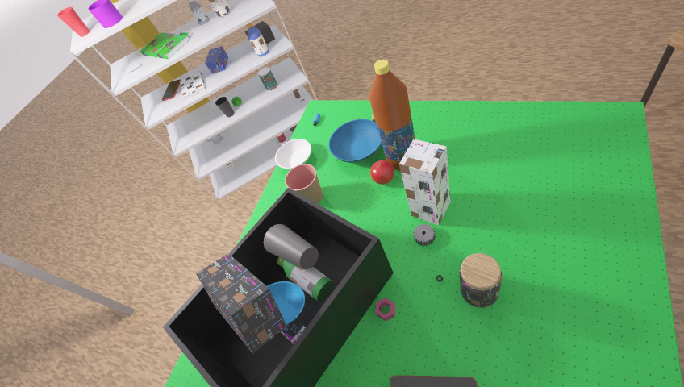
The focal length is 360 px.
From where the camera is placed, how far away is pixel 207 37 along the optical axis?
5.518 ft

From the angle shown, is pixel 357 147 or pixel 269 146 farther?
pixel 269 146

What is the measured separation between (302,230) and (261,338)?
0.341 m

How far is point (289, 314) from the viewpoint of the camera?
2.353 feet

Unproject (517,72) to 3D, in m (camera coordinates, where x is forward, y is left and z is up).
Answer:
(2.223, -1.091, 0.750)

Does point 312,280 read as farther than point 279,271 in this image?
No

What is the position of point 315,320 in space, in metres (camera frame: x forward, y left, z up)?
(0.625, 0.046, -0.222)

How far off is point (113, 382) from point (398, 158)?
1866 mm

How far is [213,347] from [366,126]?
71.0cm

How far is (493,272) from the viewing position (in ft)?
2.124

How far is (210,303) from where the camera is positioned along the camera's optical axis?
765mm

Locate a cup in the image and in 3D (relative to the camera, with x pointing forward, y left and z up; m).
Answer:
(303, 179), at (0.995, 0.107, 0.039)

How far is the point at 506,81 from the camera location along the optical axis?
2.211 metres

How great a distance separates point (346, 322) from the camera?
0.720m

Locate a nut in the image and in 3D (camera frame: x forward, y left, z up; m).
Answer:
(381, 305), at (0.766, -0.084, -0.239)

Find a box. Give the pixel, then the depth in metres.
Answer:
(242, 301), 0.586 metres

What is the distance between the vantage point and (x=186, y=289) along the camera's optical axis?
6.515 feet

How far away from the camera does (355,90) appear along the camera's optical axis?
101.03 inches

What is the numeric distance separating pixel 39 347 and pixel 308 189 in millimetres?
2178

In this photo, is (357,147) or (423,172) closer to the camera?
(423,172)
